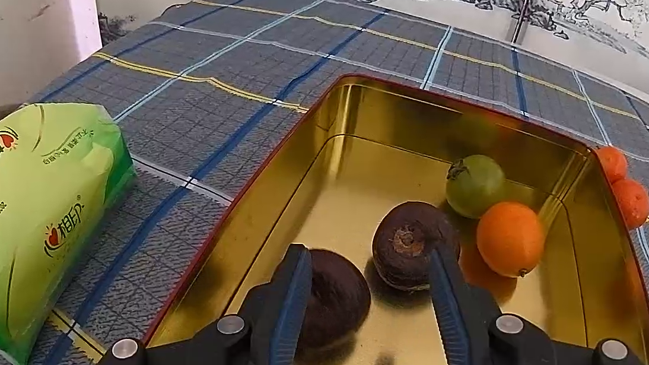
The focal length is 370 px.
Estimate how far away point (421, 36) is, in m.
0.47
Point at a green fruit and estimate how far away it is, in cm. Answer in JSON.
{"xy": [474, 180], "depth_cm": 19.3}
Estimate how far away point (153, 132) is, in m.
0.22
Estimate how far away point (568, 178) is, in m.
0.22
